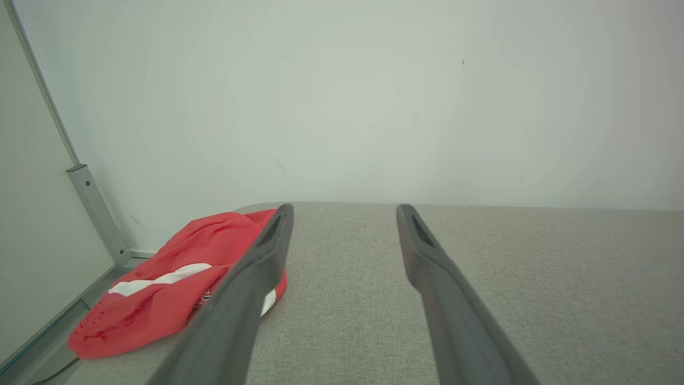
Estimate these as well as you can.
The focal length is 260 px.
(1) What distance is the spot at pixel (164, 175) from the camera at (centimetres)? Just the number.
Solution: 64.7
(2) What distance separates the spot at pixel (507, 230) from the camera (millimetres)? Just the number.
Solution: 366
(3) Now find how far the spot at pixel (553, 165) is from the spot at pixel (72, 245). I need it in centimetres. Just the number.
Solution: 112.6
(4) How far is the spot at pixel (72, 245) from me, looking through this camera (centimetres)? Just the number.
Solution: 59.5
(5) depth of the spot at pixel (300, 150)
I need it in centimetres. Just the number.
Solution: 58.5
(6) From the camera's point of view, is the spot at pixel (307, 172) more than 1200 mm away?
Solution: No
